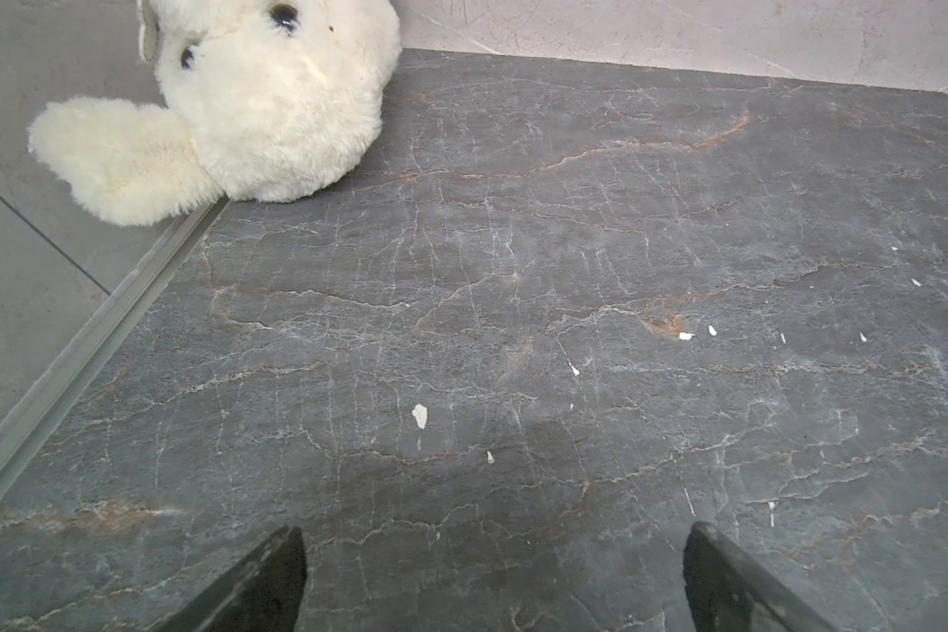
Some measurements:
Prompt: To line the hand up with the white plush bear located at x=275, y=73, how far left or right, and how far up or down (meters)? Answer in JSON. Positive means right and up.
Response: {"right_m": -0.101, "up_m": 0.107}

